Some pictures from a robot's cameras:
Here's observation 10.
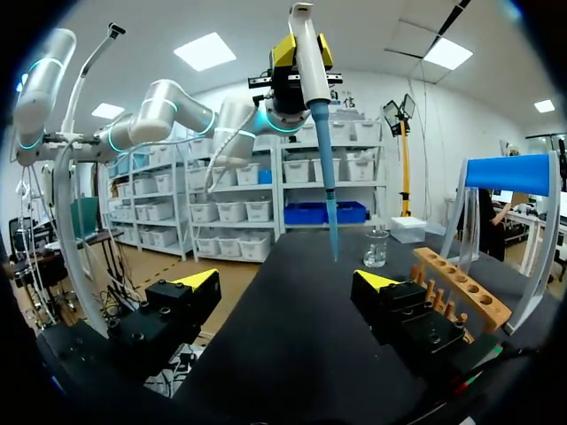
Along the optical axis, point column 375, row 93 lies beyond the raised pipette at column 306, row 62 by 195 cm.
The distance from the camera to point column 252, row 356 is 18 cm.
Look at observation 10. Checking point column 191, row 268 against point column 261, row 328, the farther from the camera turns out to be point column 191, row 268.
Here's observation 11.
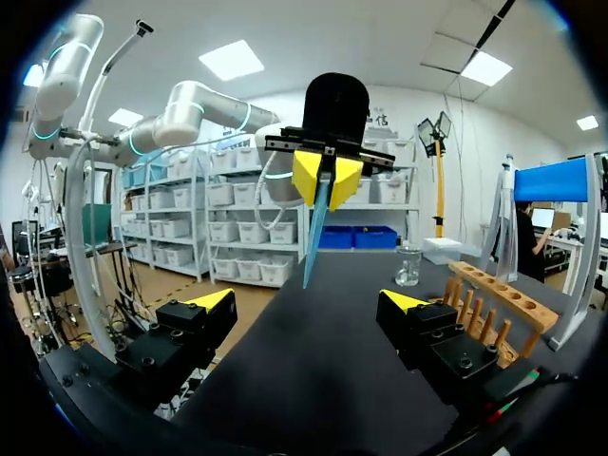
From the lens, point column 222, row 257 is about 227 cm away.
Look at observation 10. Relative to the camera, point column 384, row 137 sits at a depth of 173 cm.
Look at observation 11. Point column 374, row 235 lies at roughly 178 cm from the camera.
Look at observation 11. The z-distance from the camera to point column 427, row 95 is 205 cm.
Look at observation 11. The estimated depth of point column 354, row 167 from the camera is 13 cm.
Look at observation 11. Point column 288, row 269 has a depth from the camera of 212 cm.
